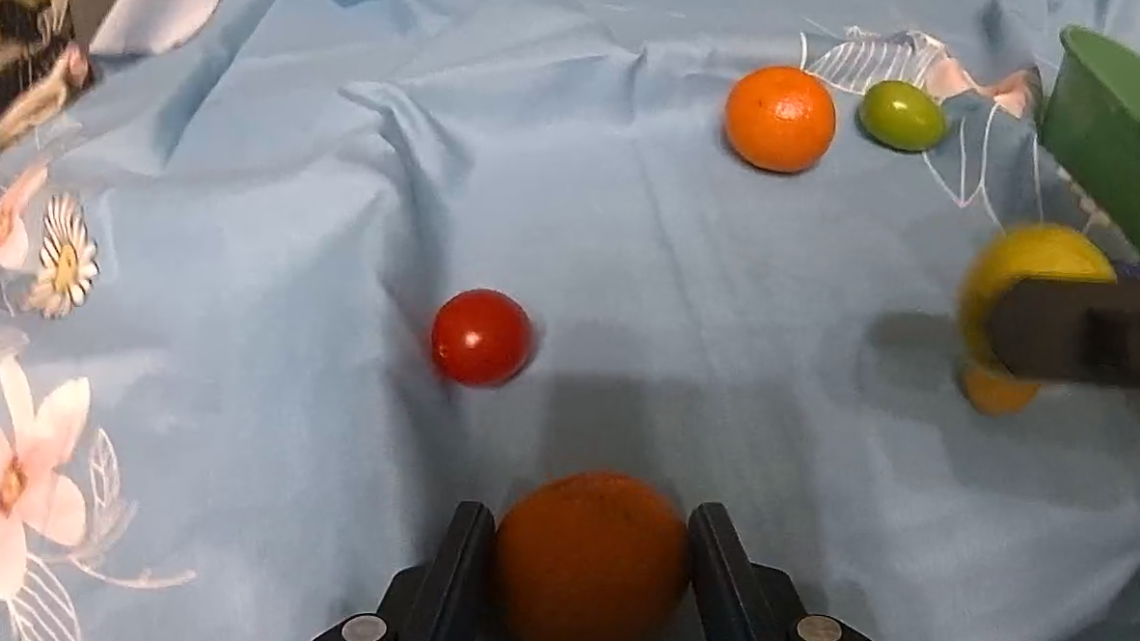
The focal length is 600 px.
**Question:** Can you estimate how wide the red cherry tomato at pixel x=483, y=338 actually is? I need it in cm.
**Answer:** I'd say 2.8 cm.

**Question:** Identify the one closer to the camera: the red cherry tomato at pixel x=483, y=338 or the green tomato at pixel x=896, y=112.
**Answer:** I'd say the red cherry tomato.

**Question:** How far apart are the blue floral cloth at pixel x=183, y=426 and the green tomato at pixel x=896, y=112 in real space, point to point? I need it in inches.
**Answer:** roughly 12.2 in

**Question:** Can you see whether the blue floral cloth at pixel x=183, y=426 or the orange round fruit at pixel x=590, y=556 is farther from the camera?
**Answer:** It's the blue floral cloth.

